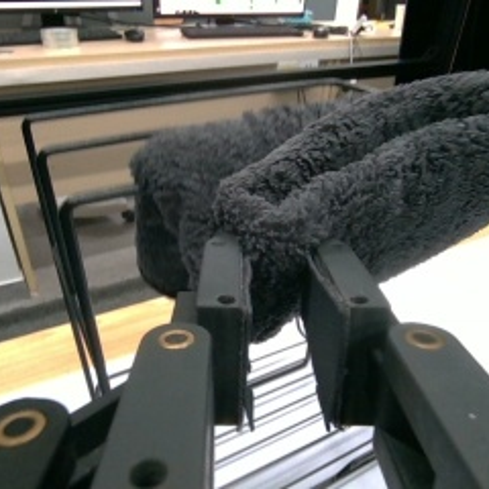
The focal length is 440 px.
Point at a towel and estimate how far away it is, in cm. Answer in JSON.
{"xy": [418, 159], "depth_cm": 11.5}
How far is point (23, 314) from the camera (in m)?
1.40
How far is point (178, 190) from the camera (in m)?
0.13
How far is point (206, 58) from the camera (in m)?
1.35
